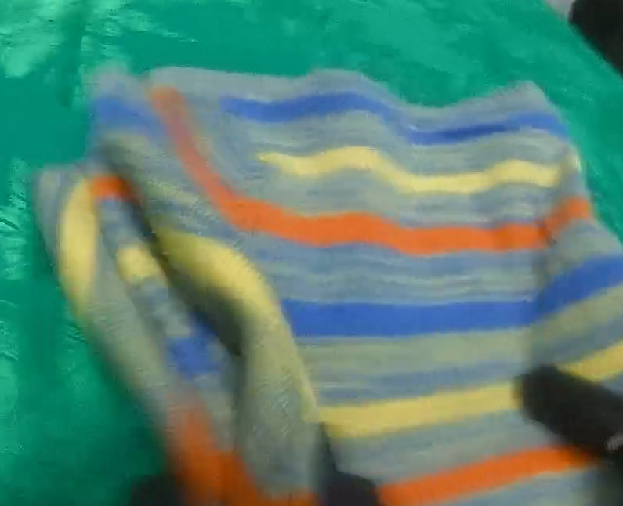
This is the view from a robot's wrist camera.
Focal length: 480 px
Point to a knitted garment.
[413, 267]
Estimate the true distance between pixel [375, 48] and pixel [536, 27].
323 millimeters
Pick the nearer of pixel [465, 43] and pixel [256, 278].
pixel [256, 278]
